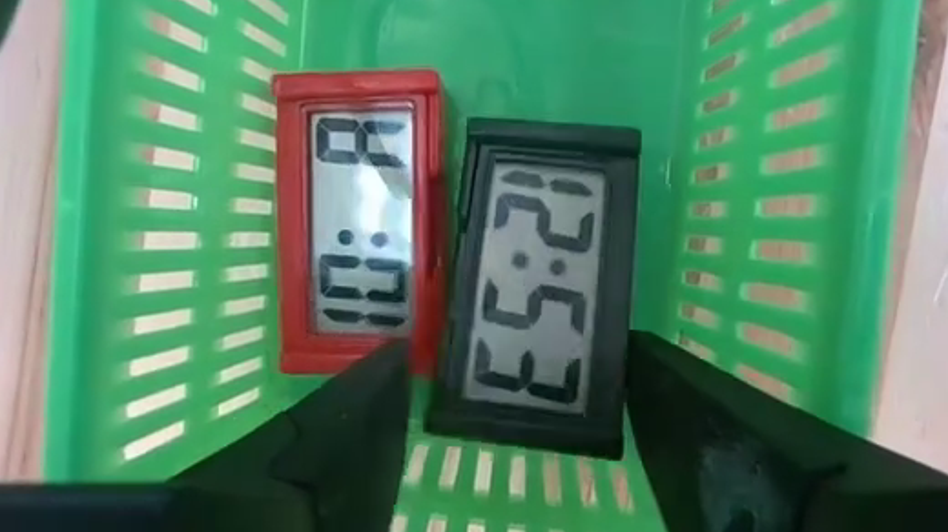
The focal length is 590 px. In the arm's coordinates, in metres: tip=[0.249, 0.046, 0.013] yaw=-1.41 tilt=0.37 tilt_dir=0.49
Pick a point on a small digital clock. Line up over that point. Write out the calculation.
Small digital clock: pixel (529, 387)
Where the gripper would land: (525, 357)
Offset right in the picture ≈ 0.000 m
Offset up in the picture ≈ -0.004 m
Picture right, in the arm's axes = (cos(yaw), sin(yaw)) = (cos(-1.41), sin(-1.41)) = (0.160, -0.987)
Picture up, in the arm's axes = (-sin(yaw), cos(yaw)) = (0.987, 0.160)
Move = offset right × picture right + offset up × picture up = 0.000 × (0.160, -0.987) + (-0.004) × (0.987, 0.160) = (-0.004, -0.001) m
Goal = tip + move = (0.249, 0.046) + (-0.004, -0.001) = (0.245, 0.045) m
Distance to move = √((-0.004)² + (-0.001)²) = 0.004 m
Lined up already (within 0.02 m)? 0.004 < 0.02, so yes
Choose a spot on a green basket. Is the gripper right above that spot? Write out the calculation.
Green basket: pixel (715, 33)
Where the gripper would land: (525, 357)
Offset right in the picture ≈ 0.038 m
Offset up in the picture ≈ 0.064 m
Picture right, in the arm's axes = (cos(yaw), sin(yaw)) = (cos(-1.41), sin(-1.41)) = (0.160, -0.987)
Picture up, in the arm's axes = (-sin(yaw), cos(yaw)) = (0.987, 0.160)
Move = offset right × picture right + offset up × picture up = 0.038 × (0.160, -0.987) + 0.064 × (0.987, 0.160) = (0.069, -0.027) m
Goal = tip + move = (0.249, 0.046) + (0.069, -0.027) = (0.318, 0.019) m
Distance to move = √(0.069² + (-0.027)²) = 0.074 m
Lined up (within 0.02 m)? 0.074 ≥ 0.02, so no
